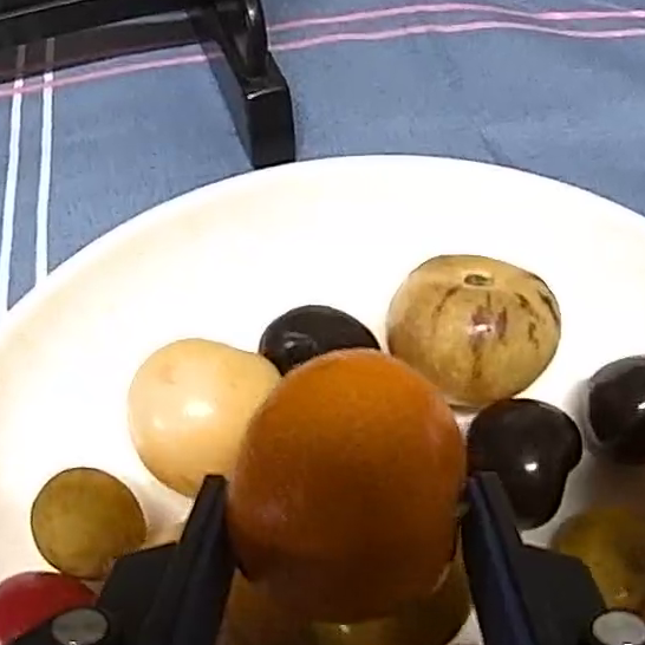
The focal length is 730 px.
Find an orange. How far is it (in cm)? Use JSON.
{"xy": [349, 471], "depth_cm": 9.8}
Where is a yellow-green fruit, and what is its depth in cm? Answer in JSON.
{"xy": [86, 519], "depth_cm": 14.4}
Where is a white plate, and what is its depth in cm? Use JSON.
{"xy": [212, 264], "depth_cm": 19.4}
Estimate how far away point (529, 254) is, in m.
0.209
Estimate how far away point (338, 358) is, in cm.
11.5
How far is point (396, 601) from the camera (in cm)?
10.2
